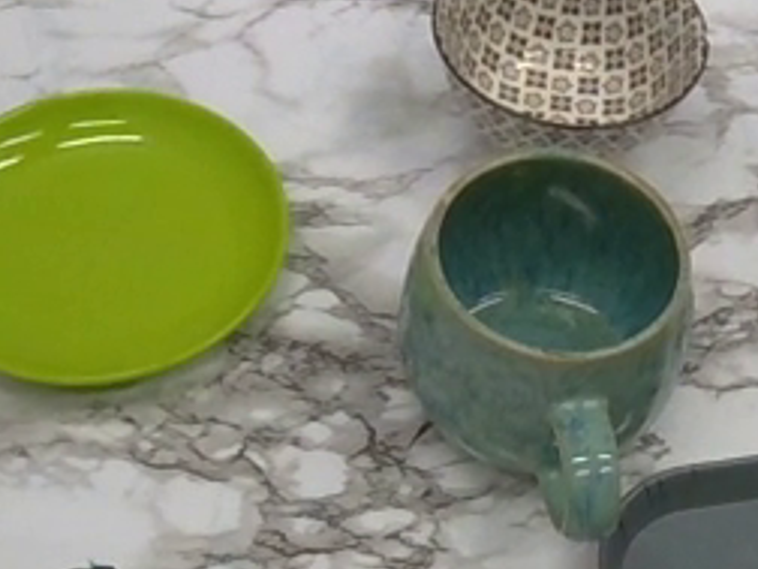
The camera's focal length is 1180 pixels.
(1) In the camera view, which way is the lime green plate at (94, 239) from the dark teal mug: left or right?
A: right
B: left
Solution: B: left
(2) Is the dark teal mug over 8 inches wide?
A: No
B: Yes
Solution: A: No
